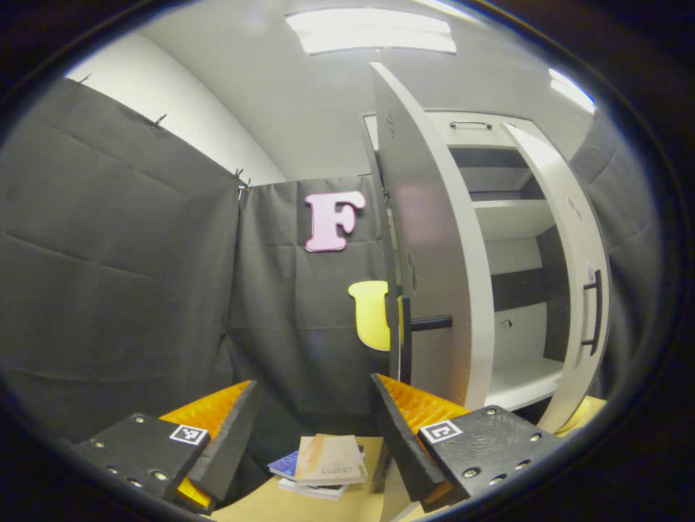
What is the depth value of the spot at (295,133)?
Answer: Looks like 2.226 m.
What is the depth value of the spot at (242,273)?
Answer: Looks like 1.036 m.
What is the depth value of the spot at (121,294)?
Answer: Looks like 0.446 m.
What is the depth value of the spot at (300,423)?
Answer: Looks like 0.780 m.
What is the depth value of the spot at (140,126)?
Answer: Looks like 0.506 m.
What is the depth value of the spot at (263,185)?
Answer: Looks like 1.251 m.
